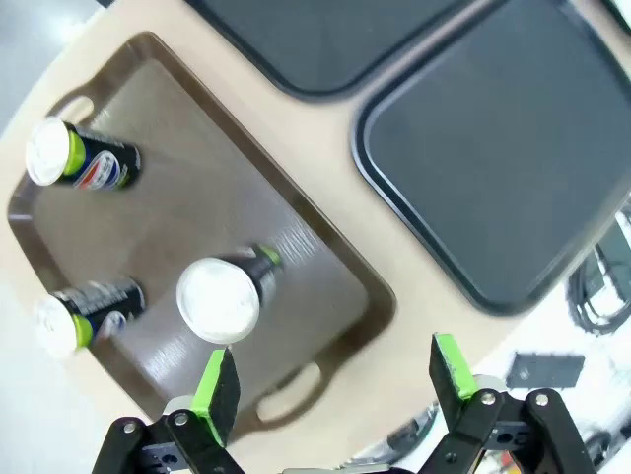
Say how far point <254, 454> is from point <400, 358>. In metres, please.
0.201 m

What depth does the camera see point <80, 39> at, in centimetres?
31.8 cm

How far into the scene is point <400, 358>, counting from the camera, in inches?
13.2 in

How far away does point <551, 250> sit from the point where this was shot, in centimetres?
31.4 cm

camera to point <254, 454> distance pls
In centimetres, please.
35.5 cm

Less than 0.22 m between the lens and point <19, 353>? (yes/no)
No

